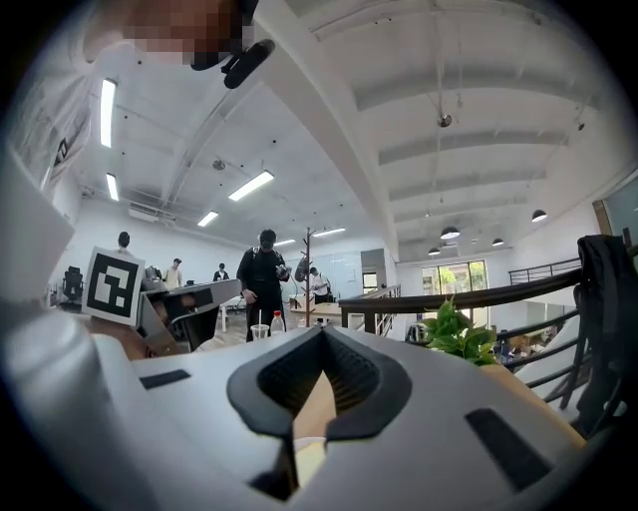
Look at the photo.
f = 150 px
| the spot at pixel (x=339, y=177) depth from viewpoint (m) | 3.6 |
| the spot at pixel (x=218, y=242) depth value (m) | 5.3 |
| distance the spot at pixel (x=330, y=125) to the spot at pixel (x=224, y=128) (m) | 2.4 |
